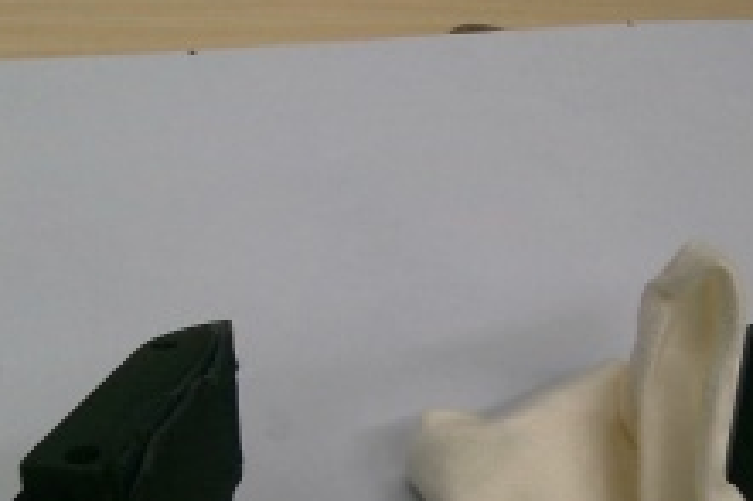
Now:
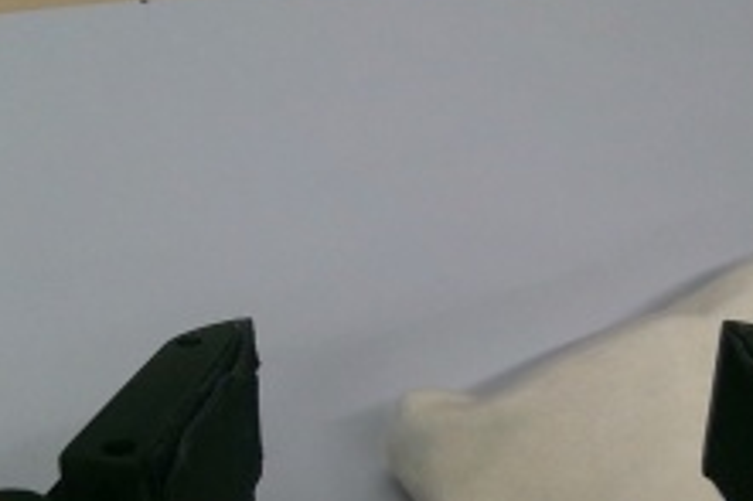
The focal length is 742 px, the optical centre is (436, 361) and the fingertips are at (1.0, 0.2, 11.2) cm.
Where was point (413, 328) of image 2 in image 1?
[429, 354]
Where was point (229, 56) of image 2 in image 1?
[266, 106]
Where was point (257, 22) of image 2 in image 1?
[291, 77]
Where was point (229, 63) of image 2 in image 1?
[265, 112]
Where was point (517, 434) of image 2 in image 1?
[524, 448]
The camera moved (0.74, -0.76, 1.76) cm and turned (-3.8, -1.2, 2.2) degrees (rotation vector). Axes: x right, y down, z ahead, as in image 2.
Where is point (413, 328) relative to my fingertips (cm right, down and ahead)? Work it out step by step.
In image 1: (429, 354)
Lens distortion: small
Without the rotation = (429, 354) rotated by (3.8, 1.2, -2.2) degrees = (443, 305)
Disparity in x = 443 - 413 = 30 px
Pixels from centre = 443 - 436 = 7 px
Depth = (focal length * move right - pixels from centre * move ahead) / disparity = (742 * 0.74 - 7 * 1.76) / 30 = (549.08 - 12.32) / 30 = 536.76 / 30 = 17.9 cm
Right of the camera = (x - centre x) * depth / focal length = (413 - 436) * 17.9 / 742 = -0.6 cm
Down from the camera = (y - centre y) * depth / focal length = (328 - 361) * 17.9 / 742 = -0.8 cm
Offset = (right, down, depth) - fingertips = (-0.6, -0.8, 17.9) - (1.0, 0.2, 11.2) = (-1.6, -1.0, 6.7) cm
Between the fingers? no
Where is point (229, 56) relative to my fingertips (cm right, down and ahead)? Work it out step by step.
In image 1: (266, 106)
Lens distortion: small
Without the rotation = (266, 106) rotated by (3.8, 1.2, -2.2) degrees = (267, 58)
Disparity in x = 267 - 229 = 38 px
Pixels from centre = 267 - 436 = -169 px
Depth = (focal length * move right - pixels from centre * move ahead) / disparity = (742 * 0.74 - (-169) * 1.76) / 38 = (549.08 - (-297.44)) / 38 = 846.52 / 38 = 22.3 cm
Right of the camera = (x - centre x) * depth / focal length = (229 - 436) * 22.3 / 742 = -6.2 cm
Down from the camera = (y - centre y) * depth / focal length = (56 - 361) * 22.3 / 742 = -9.2 cm
Offset = (right, down, depth) - fingertips = (-6.2, -9.2, 22.3) - (1.0, 0.2, 11.2) = (-7.2, -9.4, 11.1) cm
Between the fingers? no
